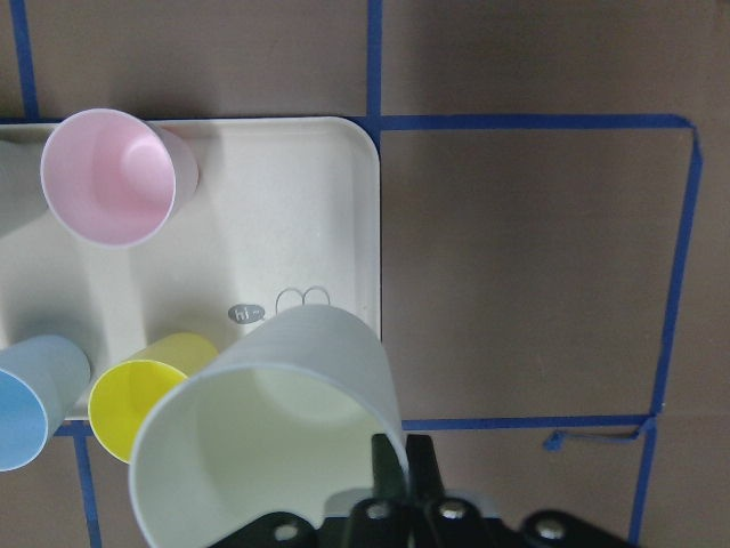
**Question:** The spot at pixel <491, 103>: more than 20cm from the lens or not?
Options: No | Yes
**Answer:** Yes

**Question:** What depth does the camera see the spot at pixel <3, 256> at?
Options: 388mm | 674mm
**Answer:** 388mm

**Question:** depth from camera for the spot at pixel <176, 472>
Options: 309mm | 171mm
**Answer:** 171mm

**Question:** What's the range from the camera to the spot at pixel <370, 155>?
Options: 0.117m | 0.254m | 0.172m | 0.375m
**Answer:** 0.375m

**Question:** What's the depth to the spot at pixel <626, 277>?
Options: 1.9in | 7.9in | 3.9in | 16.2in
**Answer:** 16.2in

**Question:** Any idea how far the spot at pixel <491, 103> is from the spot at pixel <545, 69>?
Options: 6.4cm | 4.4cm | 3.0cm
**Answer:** 4.4cm

